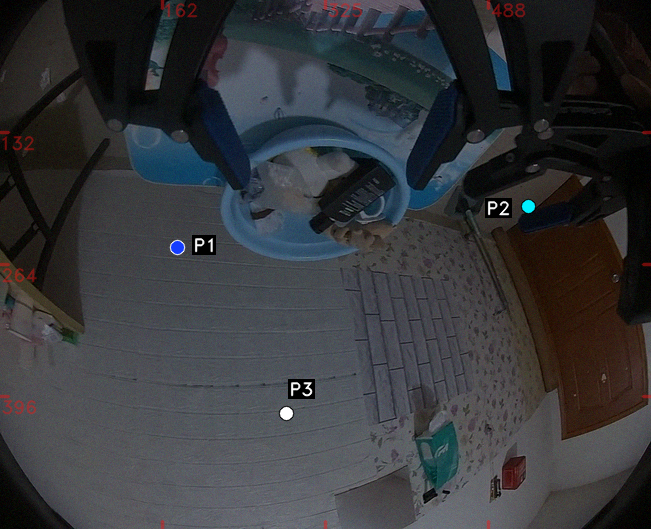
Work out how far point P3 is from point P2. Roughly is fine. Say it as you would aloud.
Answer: Two hundred seventeen centimetres
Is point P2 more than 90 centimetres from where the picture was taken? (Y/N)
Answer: Y
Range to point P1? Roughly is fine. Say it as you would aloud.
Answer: Seventy-one centimetres
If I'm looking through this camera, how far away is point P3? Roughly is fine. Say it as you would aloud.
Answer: Sixty centimetres
